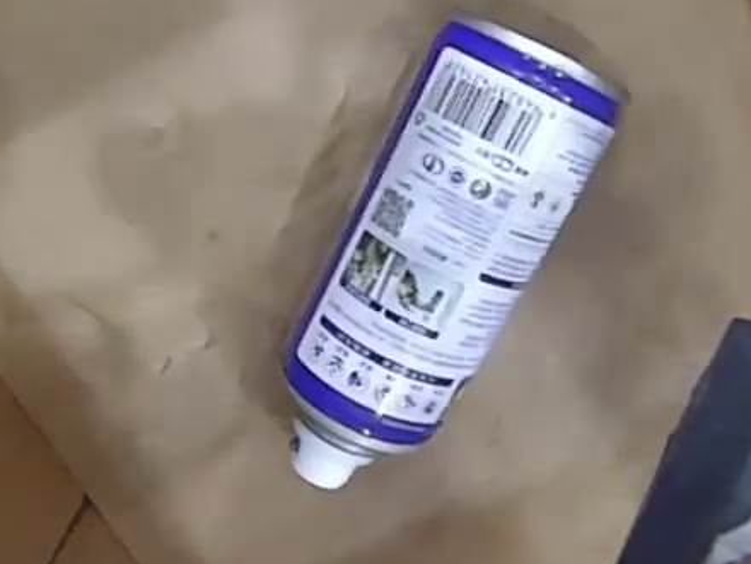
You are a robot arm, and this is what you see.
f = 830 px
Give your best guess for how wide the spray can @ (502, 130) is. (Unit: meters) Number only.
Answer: 0.039
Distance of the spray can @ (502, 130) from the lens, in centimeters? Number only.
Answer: 15.7
